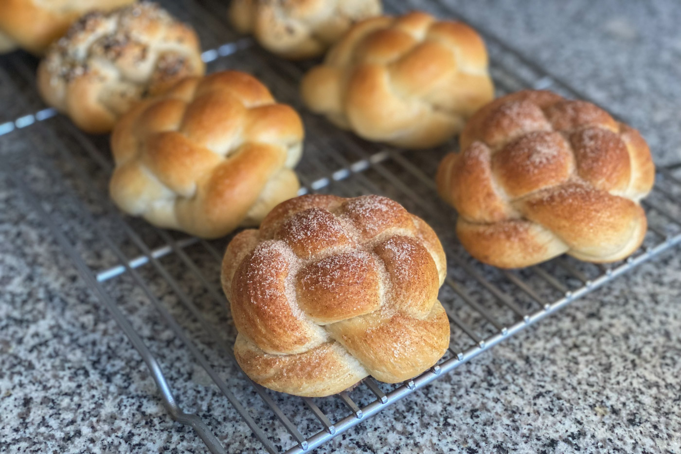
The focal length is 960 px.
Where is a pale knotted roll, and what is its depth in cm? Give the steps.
Position in the image: (336, 295)
Opposite edges: (232, 305), (442, 281)
Span in pixels = √((442 − 232)² + (305 − 281)²) = 211 px
Real span ≈ 9.7 cm
Depth = focal length × real span ÷ span in pixels = 960 × 9.7 ÷ 211 = 44.1 cm
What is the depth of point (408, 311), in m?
0.44
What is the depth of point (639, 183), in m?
0.52
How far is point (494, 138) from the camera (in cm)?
52.6
